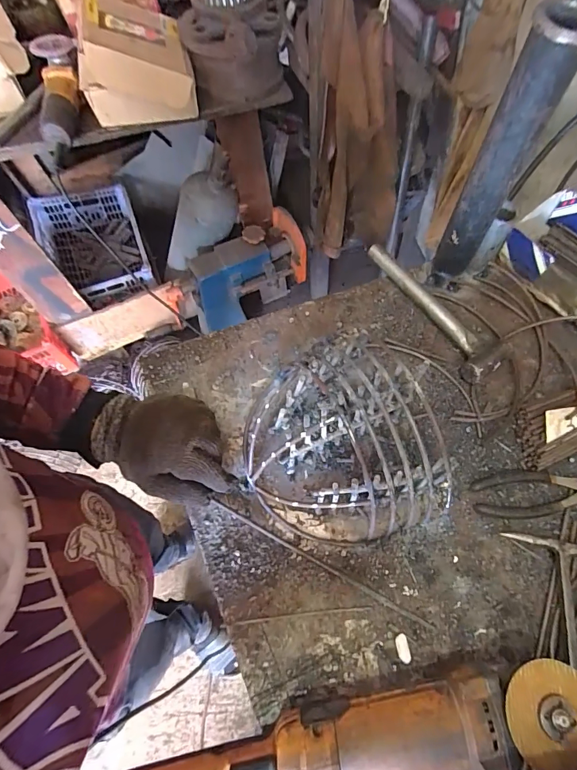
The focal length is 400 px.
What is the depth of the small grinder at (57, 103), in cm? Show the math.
Edge pixels: (42, 35), (58, 168)
Physical span ~ 27.7 cm
Span in the image = sqrt((58 - 42)**2 + (168 - 35)**2) = 134 px
Distance = focal length * physical span / span in the image = 400 * 27.7 / 134 = 82.7 cm
